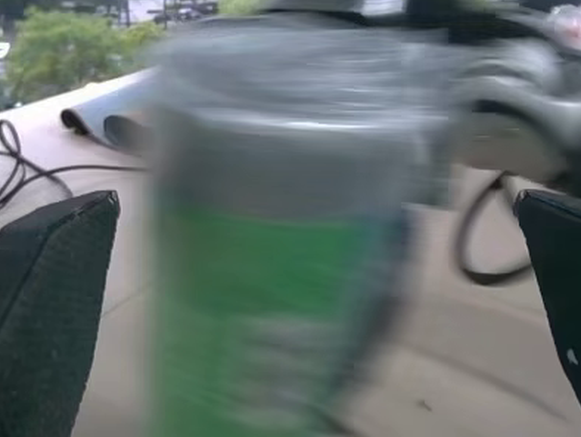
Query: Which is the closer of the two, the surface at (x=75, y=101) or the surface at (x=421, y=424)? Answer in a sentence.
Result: The nearer to the camera, of the surface at (x=75, y=101) and the surface at (x=421, y=424), is the surface at (x=421, y=424).
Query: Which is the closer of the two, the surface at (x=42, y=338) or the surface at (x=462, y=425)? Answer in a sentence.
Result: The nearer to the camera, of the surface at (x=42, y=338) and the surface at (x=462, y=425), is the surface at (x=42, y=338).
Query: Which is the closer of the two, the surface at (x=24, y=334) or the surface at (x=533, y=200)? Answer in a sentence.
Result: The nearer to the camera, of the surface at (x=24, y=334) and the surface at (x=533, y=200), is the surface at (x=24, y=334).
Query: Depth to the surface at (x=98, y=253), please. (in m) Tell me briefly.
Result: The surface at (x=98, y=253) is at a depth of 0.091 m.
